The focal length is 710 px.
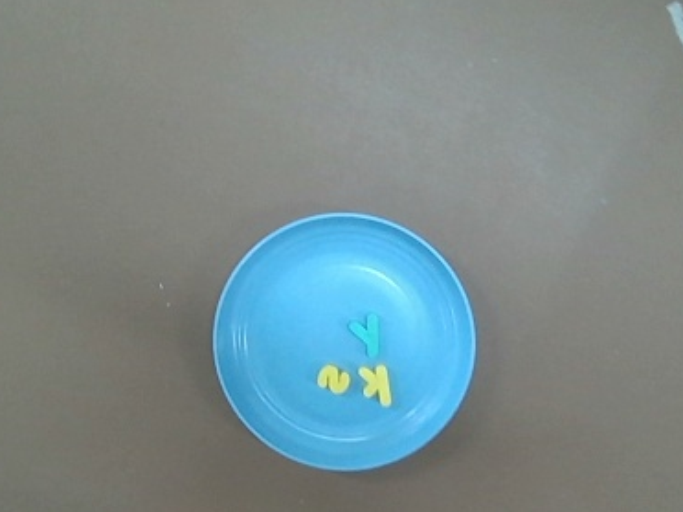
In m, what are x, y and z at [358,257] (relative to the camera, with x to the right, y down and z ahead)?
(0.013, 0.002, 0.549)

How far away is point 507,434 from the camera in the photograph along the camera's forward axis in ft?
1.82

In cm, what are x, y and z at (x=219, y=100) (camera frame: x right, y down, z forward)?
(-9.2, -11.6, 55.2)

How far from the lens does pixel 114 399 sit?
0.57 meters

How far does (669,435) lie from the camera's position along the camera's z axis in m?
0.55

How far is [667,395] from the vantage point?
54.6 cm

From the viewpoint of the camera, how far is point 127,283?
0.56m

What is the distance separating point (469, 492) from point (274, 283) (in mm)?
230

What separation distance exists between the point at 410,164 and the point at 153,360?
25.5cm

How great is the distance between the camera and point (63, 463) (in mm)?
576

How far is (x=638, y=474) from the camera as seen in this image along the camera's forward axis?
55.1cm

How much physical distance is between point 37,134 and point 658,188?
474 mm

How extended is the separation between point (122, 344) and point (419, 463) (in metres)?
0.26

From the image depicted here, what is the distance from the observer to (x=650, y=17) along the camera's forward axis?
1.751 feet

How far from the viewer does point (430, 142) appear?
54.6 cm

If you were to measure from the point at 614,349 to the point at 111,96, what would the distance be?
433mm

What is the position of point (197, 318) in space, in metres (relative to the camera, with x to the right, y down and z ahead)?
(-0.115, 0.050, 0.563)

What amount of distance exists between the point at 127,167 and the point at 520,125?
0.30 m
